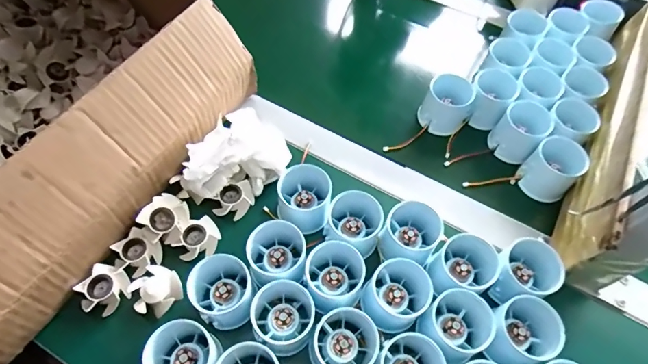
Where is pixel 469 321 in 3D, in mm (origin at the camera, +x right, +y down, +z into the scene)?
(133, 127, 387)

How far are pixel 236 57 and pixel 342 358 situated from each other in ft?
1.058

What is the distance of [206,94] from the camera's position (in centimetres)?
44.2

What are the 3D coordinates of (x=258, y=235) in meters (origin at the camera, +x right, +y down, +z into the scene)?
(-0.060, 0.049, 0.387)

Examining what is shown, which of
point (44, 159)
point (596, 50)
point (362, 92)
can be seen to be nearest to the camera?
point (44, 159)

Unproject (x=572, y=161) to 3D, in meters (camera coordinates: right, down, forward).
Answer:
(0.272, -0.022, 0.464)

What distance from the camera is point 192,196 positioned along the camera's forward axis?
44.9cm

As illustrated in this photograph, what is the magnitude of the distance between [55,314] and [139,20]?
34.9cm

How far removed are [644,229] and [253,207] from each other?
1.126 feet

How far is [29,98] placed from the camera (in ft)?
1.509

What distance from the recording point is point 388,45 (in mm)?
897

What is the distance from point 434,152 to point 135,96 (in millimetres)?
326

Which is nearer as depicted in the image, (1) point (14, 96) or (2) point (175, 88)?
(2) point (175, 88)

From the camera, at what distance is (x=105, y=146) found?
36.6cm

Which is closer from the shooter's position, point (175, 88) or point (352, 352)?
point (352, 352)

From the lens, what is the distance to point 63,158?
34.8cm

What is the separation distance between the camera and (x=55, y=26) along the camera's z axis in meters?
0.491

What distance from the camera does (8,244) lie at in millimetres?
325

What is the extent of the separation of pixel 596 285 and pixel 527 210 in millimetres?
107

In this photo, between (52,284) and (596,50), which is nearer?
(52,284)

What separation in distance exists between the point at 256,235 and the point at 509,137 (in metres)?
0.314

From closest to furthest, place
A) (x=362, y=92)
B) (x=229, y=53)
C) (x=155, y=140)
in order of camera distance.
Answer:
(x=155, y=140)
(x=229, y=53)
(x=362, y=92)

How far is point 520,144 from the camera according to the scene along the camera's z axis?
0.488 meters
